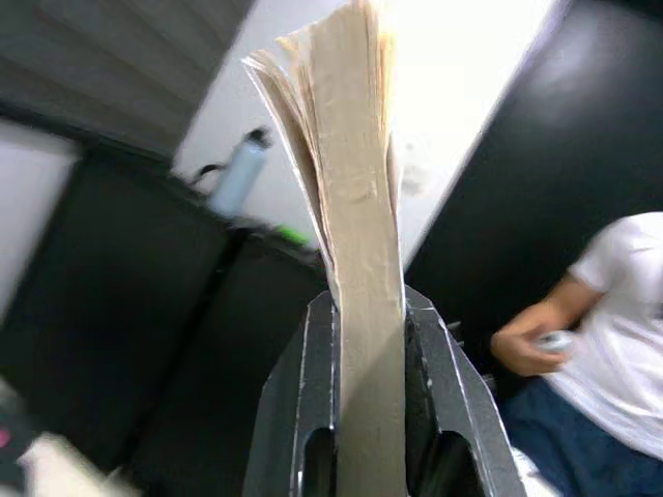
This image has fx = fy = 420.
Question: Camera distance of the white shirt at (x=622, y=331)?
Answer: around 94.7 centimeters

Question: I'd like to know how much farther point (x=329, y=25) is than point (x=266, y=454) from where the camera is.
Answer: around 4.7 centimeters

Question: Give the depth of point (x=419, y=410) relative to the camera.
Answer: around 7.2 centimeters

Question: Using depth, how far is point (x=266, y=454) from the white shirt at (x=622, y=331)?
Answer: around 111.0 centimeters

Question: how far is it point (x=419, y=410) to point (x=224, y=249)
Answer: around 92.4 centimeters

